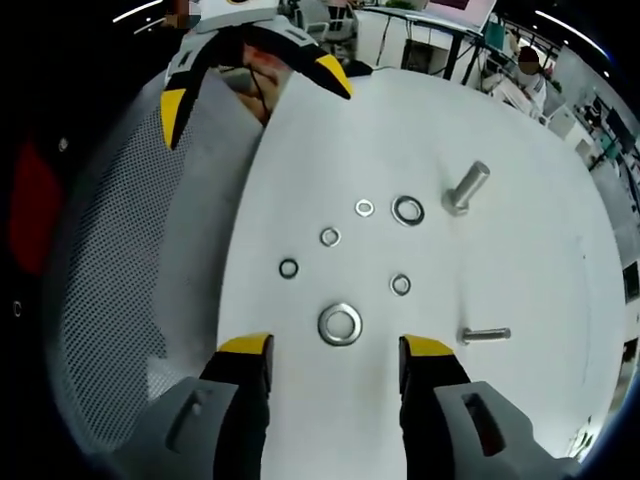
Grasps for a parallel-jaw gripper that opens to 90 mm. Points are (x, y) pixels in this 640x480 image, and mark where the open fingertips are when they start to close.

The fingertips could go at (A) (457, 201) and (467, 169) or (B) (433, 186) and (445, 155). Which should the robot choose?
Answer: A

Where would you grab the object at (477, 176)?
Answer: [[445, 170], [489, 206]]

